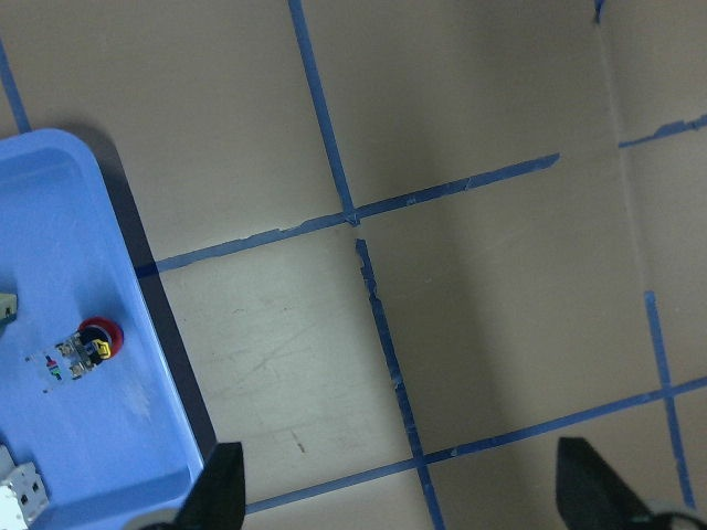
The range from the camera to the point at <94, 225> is 0.420 meters.
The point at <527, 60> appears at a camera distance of 0.415 meters.
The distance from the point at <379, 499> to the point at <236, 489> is 0.375 meters.
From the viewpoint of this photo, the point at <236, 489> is 0.137 meters away.
